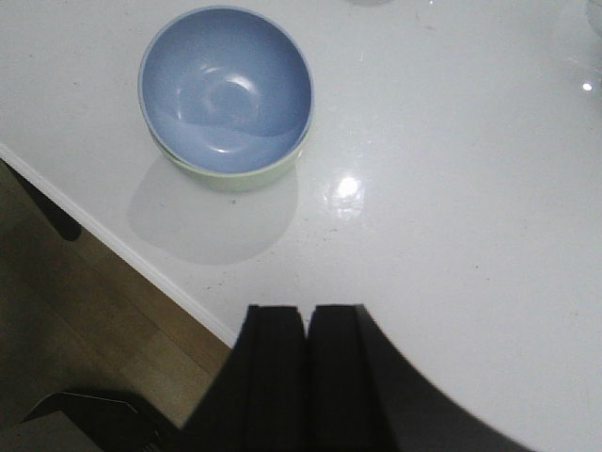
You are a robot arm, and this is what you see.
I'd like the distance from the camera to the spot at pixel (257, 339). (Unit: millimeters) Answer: Roughly 97 millimeters.
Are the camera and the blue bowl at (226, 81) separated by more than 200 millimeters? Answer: Yes.
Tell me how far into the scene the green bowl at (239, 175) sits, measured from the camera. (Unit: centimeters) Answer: Roughly 34.7 centimeters.
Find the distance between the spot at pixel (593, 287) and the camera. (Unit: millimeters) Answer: Roughly 382 millimeters.
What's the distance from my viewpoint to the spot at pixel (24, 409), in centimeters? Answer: Roughly 98.8 centimeters.
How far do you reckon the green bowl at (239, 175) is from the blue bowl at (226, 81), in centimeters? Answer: Roughly 11.5 centimeters.
